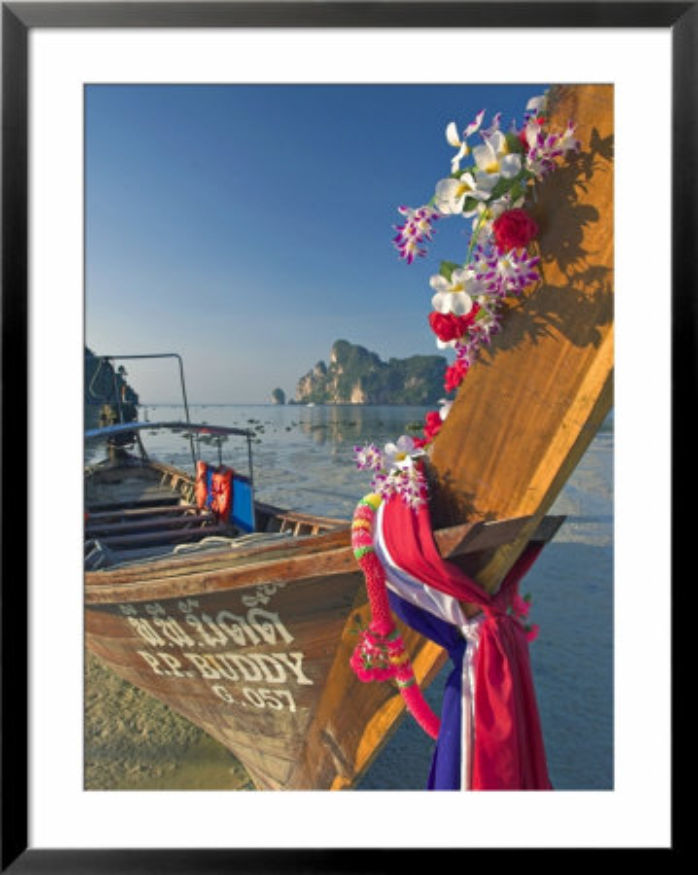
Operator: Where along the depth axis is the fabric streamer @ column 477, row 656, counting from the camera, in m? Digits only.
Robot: 1.29
